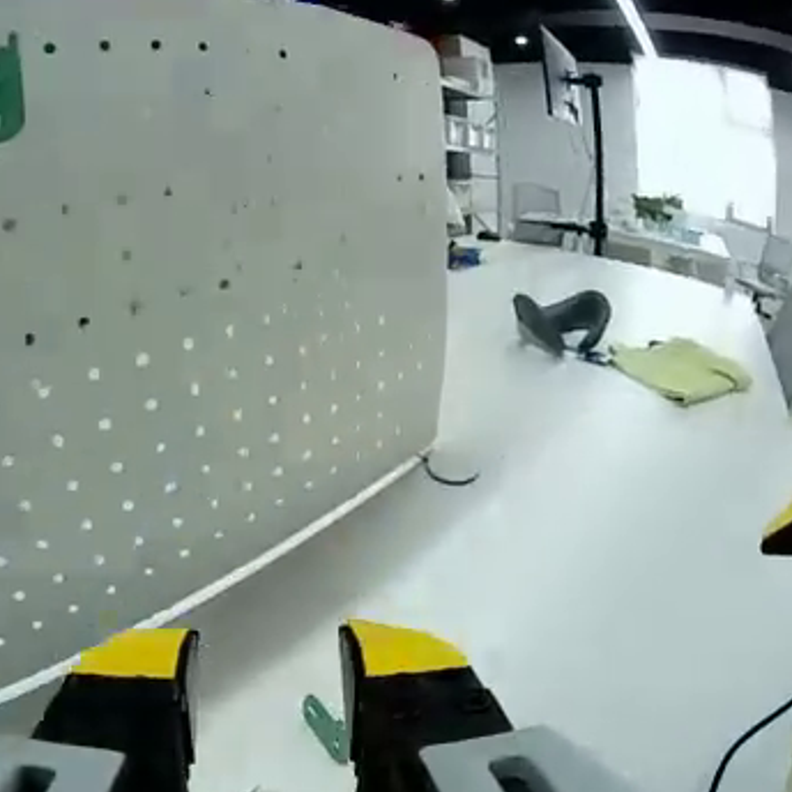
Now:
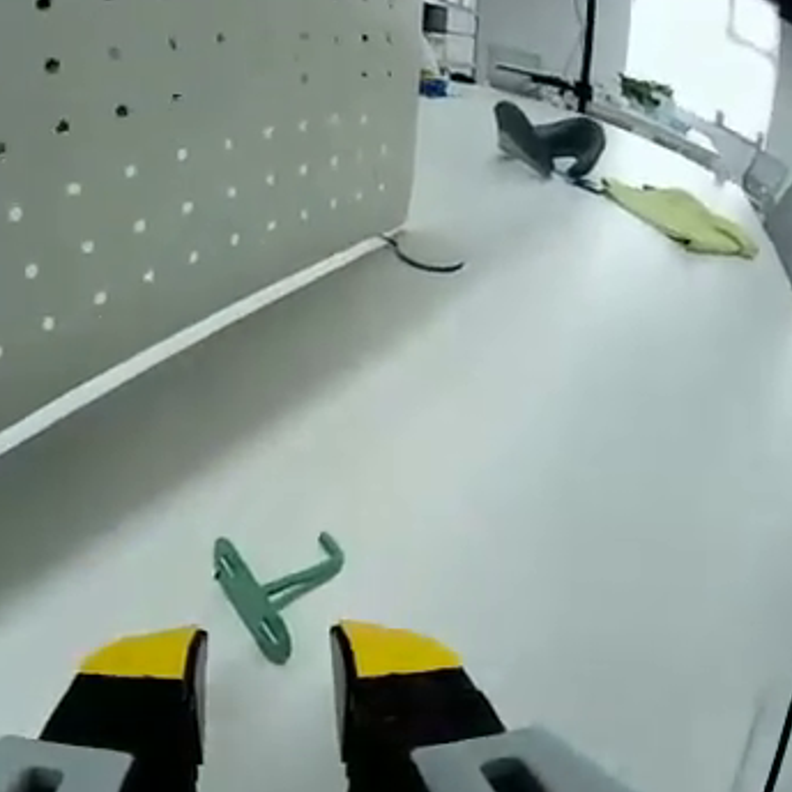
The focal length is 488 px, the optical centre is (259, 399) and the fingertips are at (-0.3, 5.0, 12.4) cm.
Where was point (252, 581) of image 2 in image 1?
[330, 719]
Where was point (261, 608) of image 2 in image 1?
[334, 734]
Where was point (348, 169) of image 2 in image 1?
[384, 391]
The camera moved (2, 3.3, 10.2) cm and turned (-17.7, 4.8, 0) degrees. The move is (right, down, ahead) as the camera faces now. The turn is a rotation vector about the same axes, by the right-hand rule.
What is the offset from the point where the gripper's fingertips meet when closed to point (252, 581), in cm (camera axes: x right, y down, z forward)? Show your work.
In image 1: (330, 719)
Lens distortion: too large to triangulate
Depth ≈ 15.1 cm
Right of the camera ≈ -0.2 cm
Down from the camera ≈ 5.9 cm
From the fingertips = (right, down, depth) - fingertips = (-0.2, 5.9, 15.1) - (-0.3, 5.0, 12.4) = (0.1, 0.9, 2.7) cm
Between the fingers? no
